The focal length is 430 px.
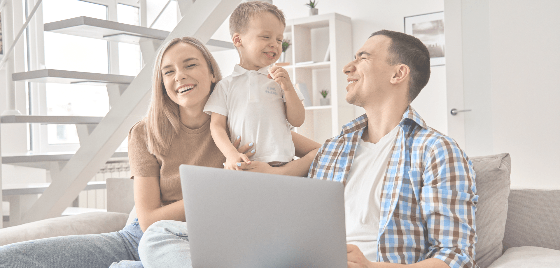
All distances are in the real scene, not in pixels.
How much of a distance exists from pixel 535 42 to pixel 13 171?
4.06 metres

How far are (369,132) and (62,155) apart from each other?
6.02 ft

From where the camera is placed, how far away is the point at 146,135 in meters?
1.53

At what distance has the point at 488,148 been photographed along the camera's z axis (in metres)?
3.10

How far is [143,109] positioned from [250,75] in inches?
36.9

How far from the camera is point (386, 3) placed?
4.16 meters

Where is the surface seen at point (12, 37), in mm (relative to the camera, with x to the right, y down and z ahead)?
(-1587, -571, 2547)

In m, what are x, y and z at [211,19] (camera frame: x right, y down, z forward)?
(-0.34, -0.57, 2.11)

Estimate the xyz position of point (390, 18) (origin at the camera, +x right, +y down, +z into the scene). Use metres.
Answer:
(1.07, -1.12, 4.13)

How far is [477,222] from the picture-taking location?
122 cm

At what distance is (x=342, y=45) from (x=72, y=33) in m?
2.67

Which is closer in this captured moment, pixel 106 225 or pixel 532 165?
pixel 106 225

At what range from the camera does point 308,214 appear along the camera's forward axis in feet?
2.33

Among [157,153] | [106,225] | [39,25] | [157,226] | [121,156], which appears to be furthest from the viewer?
[39,25]

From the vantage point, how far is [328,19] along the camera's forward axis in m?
4.18

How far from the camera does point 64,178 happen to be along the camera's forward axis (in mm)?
2340

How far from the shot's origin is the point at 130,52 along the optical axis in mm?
4812

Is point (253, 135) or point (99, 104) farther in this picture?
point (99, 104)

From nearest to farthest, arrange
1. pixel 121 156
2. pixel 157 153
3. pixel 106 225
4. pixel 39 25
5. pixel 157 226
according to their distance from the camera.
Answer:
pixel 157 226 → pixel 157 153 → pixel 106 225 → pixel 121 156 → pixel 39 25

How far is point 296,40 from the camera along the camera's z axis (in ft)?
14.6

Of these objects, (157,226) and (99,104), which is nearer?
(157,226)

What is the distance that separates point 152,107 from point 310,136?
323cm

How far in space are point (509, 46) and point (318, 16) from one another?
184 centimetres
